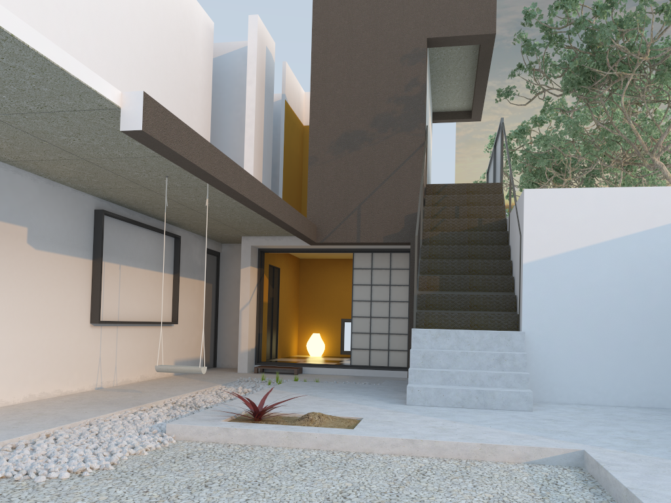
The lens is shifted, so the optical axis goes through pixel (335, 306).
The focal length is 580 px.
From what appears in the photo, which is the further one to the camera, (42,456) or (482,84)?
(482,84)

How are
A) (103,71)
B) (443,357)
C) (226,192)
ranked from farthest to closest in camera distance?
(103,71) > (443,357) > (226,192)

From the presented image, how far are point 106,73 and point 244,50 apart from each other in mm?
4165

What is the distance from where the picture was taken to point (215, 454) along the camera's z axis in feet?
12.4

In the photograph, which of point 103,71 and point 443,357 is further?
point 103,71

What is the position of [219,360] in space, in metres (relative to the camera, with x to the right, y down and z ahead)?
(-2.04, 0.96, 10.16)

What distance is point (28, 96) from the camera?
3.59m

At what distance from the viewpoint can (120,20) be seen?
6.94 metres

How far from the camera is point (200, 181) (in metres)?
5.69

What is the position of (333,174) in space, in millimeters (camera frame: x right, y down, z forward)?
(-35, -1987, 8730)

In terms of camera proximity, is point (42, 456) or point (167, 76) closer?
point (42, 456)

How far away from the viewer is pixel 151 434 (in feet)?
14.0

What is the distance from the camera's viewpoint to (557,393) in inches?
237

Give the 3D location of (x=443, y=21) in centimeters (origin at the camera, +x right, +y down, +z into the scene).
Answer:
(158, -419, 850)

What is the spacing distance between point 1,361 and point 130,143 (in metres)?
2.35

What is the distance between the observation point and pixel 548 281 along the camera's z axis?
606 centimetres

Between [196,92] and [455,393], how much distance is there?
6443 millimetres

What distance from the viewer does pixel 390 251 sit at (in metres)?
9.28

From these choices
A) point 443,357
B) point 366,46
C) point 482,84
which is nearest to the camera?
point 443,357

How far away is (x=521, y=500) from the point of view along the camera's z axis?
295 centimetres

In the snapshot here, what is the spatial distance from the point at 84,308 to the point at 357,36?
5654mm

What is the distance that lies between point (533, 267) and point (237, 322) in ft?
18.3

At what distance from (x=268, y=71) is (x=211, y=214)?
385cm
